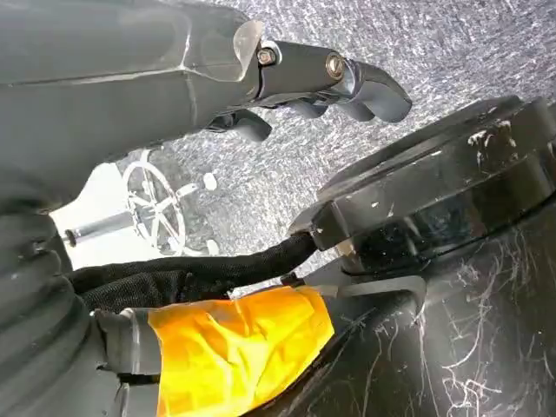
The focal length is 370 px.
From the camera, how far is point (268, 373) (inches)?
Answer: 3.4
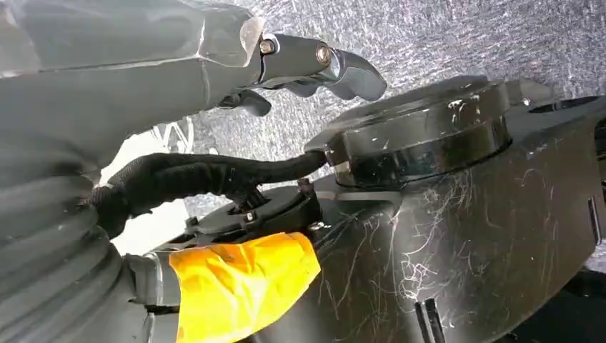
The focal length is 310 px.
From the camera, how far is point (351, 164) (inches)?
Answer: 6.4
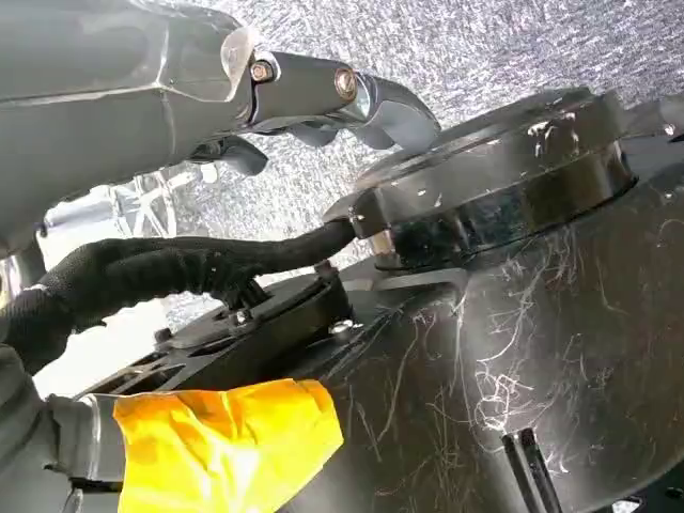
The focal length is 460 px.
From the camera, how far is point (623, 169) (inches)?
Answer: 6.0
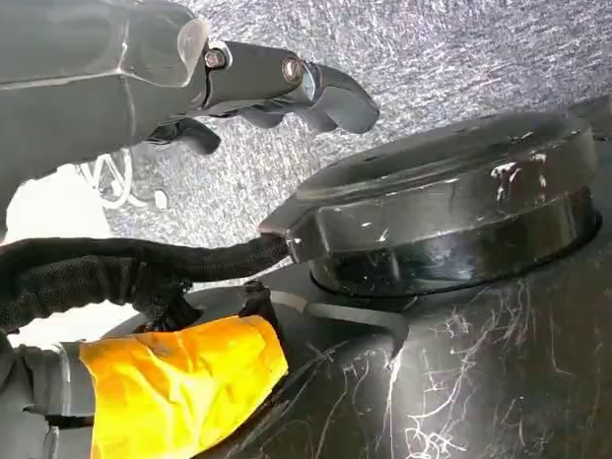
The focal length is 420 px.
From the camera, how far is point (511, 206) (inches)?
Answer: 4.5
